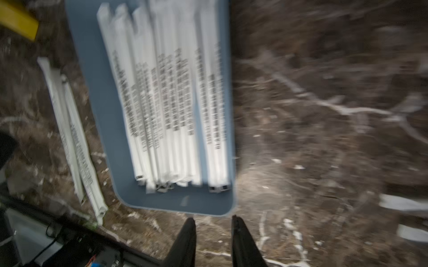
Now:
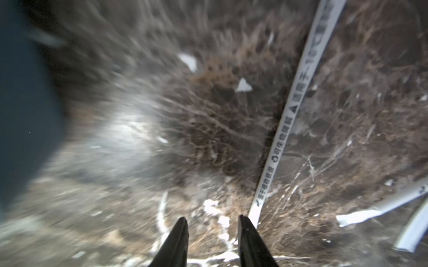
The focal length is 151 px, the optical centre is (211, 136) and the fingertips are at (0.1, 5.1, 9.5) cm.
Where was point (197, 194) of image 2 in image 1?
[280, 214]
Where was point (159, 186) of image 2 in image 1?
[262, 208]
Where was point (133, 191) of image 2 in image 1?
[250, 209]
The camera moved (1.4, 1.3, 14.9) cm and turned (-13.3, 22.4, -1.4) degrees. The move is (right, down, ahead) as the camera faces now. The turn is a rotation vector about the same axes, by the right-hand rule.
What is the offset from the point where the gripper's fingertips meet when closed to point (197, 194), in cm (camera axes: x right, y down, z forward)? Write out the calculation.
Match in image 1: (280, 214)
Lens distortion: small, but non-square pixels can throw off triangulation
Depth by eye ≈ 10.6 cm
Right of the camera ≈ -1.0 cm
Down from the camera ≈ 3.8 cm
Offset = (right, down, depth) − fingertips = (-1.0, 3.8, 10.6) − (0.1, 5.1, 9.5) = (-1.1, -1.3, 1.1) cm
Between the fingers? no
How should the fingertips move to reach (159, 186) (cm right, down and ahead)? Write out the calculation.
Match in image 1: (262, 208)
Lens distortion: small
Corrected for the turn = (262, 208) rotated by (13.3, -22.4, 1.4) degrees = (198, 166)
Disparity in x = 198 − 159 = 39 px
Pixels from centre = 198 − 211 = -13 px
Depth = (focal length × move right − pixels from centre × move ahead) ÷ disparity = (151 × 1.4 − (-13) × 14.9) ÷ 39 = (211.4 − (-193.7)) ÷ 39 = 405.1 ÷ 39 = 10.4 cm
Right of the camera ≈ -3.6 cm
Down from the camera ≈ 3.2 cm
Offset = (right, down, depth) − fingertips = (-3.6, 3.2, 10.4) − (0.1, 5.1, 9.5) = (-3.7, -1.9, 0.9) cm
Between the fingers? no
